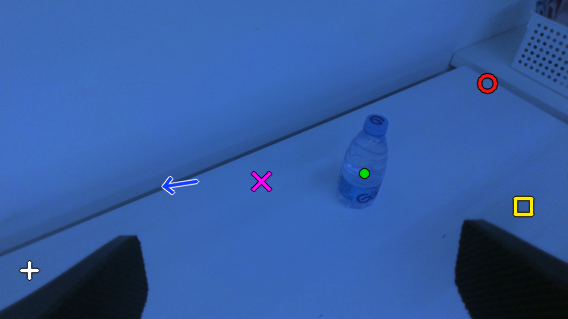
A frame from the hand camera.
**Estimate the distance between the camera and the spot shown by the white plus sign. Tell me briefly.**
About 52.5 centimetres from the camera.

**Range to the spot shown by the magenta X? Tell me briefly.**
Close to 67.1 centimetres.

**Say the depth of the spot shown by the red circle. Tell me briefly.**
About 88.2 centimetres.

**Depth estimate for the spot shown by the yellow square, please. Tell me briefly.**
64.8 centimetres, roughly.

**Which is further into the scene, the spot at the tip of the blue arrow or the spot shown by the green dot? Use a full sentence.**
The more distant is the spot at the tip of the blue arrow.

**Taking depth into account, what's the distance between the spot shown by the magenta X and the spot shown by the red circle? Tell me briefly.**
Approximately 56.3 centimetres.

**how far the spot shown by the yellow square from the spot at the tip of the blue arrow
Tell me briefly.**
About 60.0 centimetres, straight-line.

